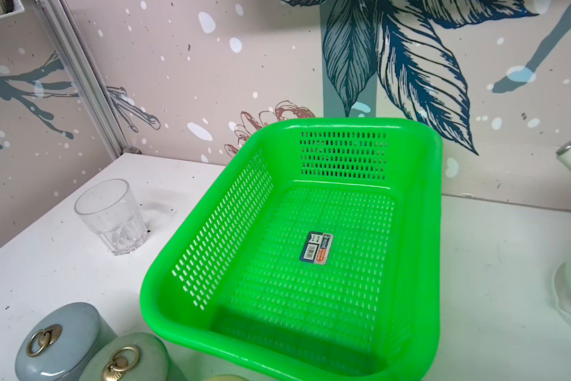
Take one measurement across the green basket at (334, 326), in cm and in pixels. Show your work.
True size ≈ 26.8 cm
Opposite edges: (156, 258), (439, 262)
Apparent size = √((439 − 156)² + (262 − 258)²) = 283 px
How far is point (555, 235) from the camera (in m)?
0.381
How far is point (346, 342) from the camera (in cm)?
33.2
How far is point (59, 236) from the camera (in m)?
0.587
